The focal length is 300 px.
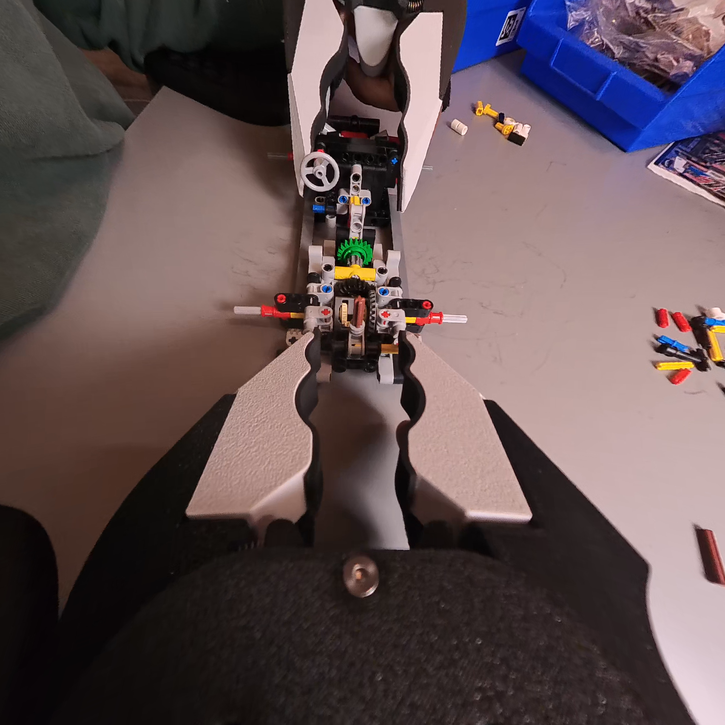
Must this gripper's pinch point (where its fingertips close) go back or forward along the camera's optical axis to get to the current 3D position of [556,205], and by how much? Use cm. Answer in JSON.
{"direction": "forward", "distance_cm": 11.9}

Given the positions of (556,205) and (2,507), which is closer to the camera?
(2,507)

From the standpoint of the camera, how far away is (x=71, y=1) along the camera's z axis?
25.5 cm

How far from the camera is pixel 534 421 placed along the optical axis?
0.175m

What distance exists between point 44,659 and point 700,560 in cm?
28.2

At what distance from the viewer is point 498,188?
0.903ft

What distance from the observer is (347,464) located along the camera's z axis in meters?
0.155

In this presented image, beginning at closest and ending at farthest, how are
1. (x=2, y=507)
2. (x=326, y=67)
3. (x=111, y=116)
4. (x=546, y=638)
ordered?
(x=546, y=638) → (x=2, y=507) → (x=326, y=67) → (x=111, y=116)

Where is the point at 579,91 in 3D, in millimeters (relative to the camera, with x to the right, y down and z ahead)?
(237, -297, 333)

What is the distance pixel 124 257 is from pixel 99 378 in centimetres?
8.9

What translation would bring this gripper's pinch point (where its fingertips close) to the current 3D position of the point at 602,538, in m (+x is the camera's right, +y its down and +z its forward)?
(0.046, 0.048, -0.094)

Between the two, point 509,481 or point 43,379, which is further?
point 43,379

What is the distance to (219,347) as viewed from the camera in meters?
0.178

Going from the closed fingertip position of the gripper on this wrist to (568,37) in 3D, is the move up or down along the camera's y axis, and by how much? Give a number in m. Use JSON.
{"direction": "up", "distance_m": 0.331}

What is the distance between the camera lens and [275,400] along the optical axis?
92mm

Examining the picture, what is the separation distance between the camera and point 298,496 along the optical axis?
0.228 ft

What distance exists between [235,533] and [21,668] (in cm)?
12.3

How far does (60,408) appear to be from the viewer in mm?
155

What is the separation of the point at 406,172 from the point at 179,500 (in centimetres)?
21.4

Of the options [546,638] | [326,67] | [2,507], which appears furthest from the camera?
[326,67]

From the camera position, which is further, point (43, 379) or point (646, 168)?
point (646, 168)

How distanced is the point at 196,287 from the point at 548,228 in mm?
278

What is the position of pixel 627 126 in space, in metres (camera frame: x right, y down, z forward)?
(0.269, -0.240, 0.309)

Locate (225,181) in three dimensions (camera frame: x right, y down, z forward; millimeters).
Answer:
(-110, -147, 246)

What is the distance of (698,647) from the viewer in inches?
5.23

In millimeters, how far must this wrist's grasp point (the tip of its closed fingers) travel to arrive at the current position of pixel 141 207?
203

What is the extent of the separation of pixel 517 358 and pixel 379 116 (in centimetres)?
28.6
